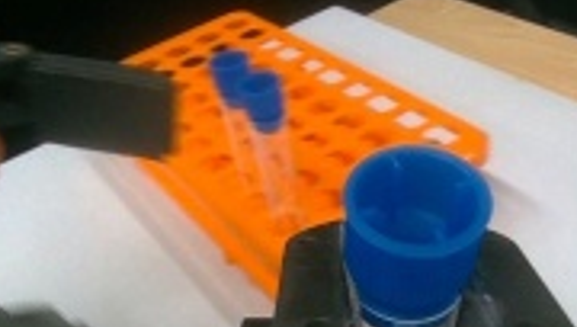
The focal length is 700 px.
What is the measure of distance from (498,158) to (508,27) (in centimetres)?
20.6

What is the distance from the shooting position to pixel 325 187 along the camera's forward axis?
1.052 ft

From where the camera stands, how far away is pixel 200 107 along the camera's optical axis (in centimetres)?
40.6

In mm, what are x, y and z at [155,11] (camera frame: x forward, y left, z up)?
(1184, 214, 244)

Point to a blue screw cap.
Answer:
[418, 235]

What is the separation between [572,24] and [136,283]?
1420 mm

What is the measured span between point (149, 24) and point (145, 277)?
87.4 centimetres

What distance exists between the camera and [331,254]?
0.263 ft

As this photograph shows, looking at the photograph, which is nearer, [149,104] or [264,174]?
[149,104]

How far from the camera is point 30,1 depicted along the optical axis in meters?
1.034

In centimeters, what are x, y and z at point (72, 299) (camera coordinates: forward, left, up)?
(36.3, 11.2, -7.2)

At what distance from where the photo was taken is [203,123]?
15.38 inches

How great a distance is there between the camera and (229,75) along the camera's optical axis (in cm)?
27.5

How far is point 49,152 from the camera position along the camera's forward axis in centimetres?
49.5

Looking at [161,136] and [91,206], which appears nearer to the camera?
[161,136]

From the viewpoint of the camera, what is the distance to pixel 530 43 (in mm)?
534

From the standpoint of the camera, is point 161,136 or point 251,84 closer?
point 161,136

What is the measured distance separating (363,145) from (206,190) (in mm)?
79
